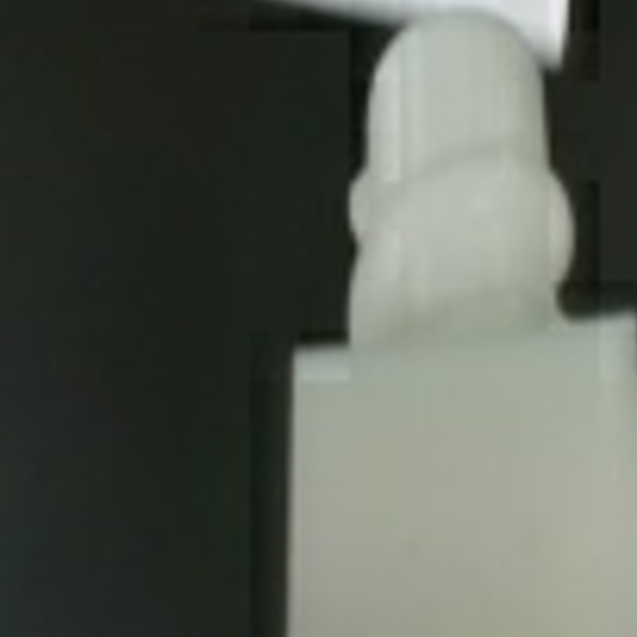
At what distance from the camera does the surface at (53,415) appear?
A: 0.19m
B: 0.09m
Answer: A
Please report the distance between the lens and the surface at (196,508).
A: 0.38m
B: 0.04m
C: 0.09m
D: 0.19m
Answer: D
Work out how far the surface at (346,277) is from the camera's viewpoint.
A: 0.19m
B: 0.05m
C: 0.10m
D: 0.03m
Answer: A
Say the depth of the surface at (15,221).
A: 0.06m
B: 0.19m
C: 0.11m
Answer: B
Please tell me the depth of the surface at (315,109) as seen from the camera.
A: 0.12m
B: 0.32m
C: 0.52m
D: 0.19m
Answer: D
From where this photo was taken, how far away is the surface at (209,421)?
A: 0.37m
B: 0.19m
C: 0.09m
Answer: B
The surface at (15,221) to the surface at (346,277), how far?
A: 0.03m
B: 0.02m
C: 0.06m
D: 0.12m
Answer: C
